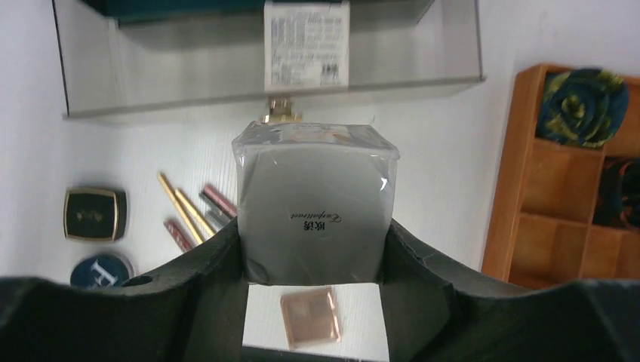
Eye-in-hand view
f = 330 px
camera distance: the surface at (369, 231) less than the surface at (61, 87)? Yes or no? Yes.
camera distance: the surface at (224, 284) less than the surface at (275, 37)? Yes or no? Yes.
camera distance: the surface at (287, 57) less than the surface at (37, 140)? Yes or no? Yes.
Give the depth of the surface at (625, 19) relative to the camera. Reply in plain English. 403 mm or so.
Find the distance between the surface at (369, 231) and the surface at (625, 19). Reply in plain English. Estimated: 511 mm.
